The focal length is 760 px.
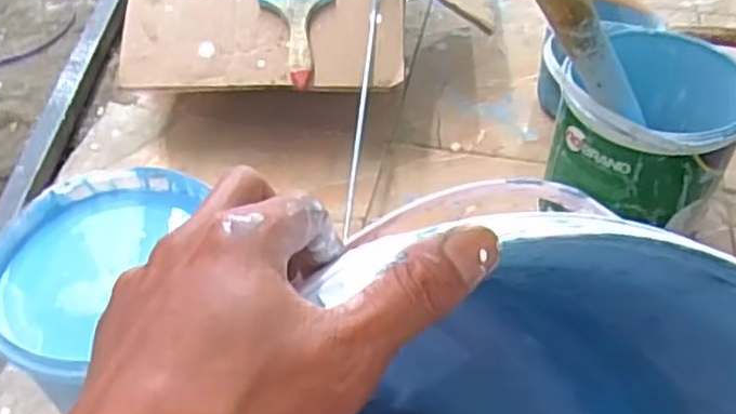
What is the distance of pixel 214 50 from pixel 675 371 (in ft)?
2.237

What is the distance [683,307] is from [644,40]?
0.582m

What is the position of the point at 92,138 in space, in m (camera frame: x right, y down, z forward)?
(-0.362, -0.090, 0.977)

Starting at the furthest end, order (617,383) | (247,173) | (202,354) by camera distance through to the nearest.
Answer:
1. (617,383)
2. (247,173)
3. (202,354)

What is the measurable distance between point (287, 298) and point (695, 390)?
0.261 meters

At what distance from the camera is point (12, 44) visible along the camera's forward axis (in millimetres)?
1173

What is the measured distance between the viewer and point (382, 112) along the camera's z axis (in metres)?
1.022

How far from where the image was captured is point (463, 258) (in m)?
0.233

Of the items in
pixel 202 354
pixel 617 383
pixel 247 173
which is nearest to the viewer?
pixel 202 354

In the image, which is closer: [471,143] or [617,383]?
[617,383]

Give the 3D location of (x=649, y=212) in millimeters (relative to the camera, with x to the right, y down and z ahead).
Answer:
(275, 5, 776)

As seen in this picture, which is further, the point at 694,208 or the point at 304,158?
the point at 304,158

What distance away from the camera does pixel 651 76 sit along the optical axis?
2.854ft

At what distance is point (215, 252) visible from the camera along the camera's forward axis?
22.8 centimetres

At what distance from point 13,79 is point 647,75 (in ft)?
2.839

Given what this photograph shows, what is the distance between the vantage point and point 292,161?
0.937 metres

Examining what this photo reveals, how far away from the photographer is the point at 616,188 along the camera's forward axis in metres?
0.774

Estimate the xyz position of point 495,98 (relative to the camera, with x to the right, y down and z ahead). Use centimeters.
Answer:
(17.3, -14.9, 107.0)

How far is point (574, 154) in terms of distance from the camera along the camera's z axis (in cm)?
79.2

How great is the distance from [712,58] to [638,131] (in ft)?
0.567

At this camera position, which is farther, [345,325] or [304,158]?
[304,158]

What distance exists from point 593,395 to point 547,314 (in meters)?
0.069

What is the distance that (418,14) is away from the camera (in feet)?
3.967
